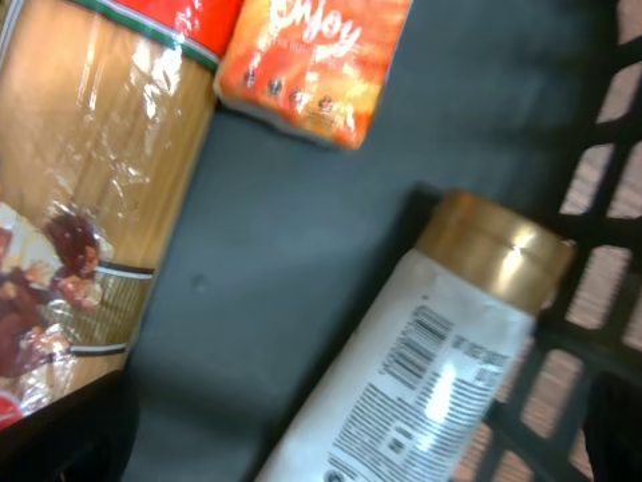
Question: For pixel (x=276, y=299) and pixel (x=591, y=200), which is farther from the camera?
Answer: Pixel (x=276, y=299)

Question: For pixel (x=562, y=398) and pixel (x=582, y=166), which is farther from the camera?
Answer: Pixel (x=582, y=166)

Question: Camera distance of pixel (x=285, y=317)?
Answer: 17.4 cm

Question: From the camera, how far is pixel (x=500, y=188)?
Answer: 17.2 cm

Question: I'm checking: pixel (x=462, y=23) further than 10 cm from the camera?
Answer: Yep

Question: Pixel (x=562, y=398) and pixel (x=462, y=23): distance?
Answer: 14.2 cm

